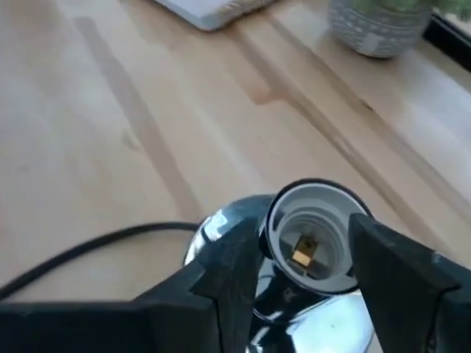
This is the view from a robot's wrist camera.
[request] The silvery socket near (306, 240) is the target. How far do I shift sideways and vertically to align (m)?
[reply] Needs 0.000 m to the left and 0.008 m down to point at the silvery socket near (306, 240).
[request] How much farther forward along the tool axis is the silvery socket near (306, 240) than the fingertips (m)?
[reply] 0.008 m in the pointing direction.
